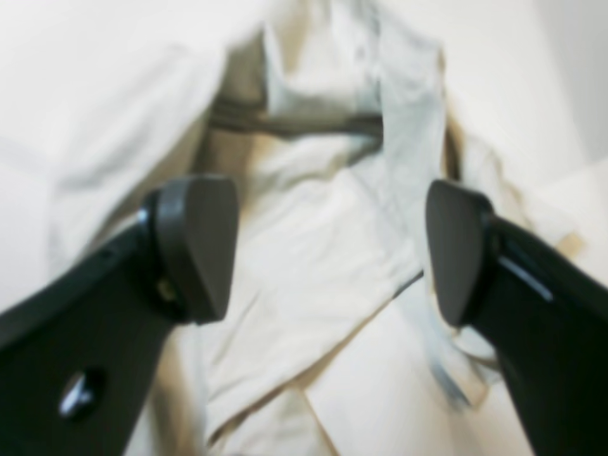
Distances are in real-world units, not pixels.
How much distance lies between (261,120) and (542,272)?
23.5 cm

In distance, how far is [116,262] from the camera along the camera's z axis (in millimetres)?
72

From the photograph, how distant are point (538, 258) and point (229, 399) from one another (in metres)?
0.212

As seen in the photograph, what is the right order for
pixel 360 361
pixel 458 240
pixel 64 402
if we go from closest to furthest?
1. pixel 64 402
2. pixel 458 240
3. pixel 360 361

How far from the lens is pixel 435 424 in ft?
0.697

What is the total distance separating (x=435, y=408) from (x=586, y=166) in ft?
0.725

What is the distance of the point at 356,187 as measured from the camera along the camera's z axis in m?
0.266

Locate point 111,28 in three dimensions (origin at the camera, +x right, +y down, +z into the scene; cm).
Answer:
(-17.6, -18.3, 33.2)

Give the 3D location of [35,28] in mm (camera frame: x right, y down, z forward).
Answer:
(-247, -184, 337)

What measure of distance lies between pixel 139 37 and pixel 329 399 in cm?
34.5

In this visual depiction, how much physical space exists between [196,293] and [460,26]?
344 millimetres

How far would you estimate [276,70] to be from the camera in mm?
245

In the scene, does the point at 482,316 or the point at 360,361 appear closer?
the point at 482,316

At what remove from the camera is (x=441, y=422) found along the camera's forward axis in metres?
0.213

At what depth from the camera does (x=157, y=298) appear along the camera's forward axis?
0.271ft

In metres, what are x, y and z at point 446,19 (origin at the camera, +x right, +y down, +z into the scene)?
(0.132, -0.193, 0.311)

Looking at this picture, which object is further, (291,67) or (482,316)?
(291,67)

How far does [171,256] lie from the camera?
0.077m

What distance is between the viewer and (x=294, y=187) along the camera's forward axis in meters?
0.269

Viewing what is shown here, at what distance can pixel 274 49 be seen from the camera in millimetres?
247

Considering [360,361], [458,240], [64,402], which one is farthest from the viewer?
[360,361]

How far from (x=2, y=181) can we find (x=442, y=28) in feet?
1.289

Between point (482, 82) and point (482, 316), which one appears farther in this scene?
point (482, 82)
